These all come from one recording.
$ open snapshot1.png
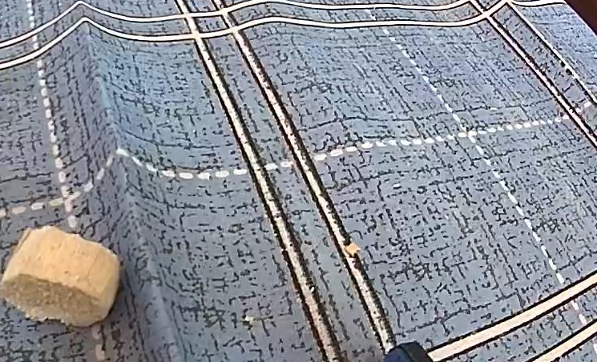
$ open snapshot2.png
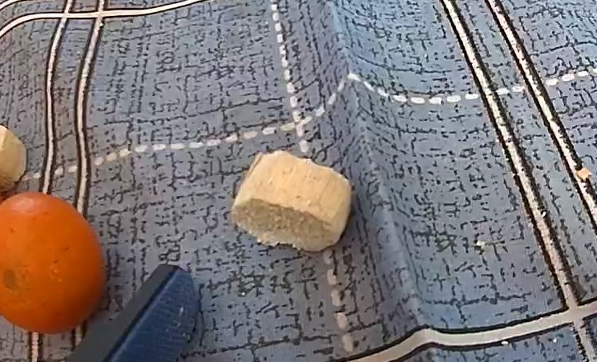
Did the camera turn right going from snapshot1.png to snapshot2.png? no
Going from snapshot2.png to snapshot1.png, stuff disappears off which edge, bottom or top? bottom
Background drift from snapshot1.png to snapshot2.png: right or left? right
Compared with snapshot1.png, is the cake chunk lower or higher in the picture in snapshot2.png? higher
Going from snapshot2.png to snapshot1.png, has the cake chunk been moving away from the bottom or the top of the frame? the top
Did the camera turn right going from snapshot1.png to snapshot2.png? no
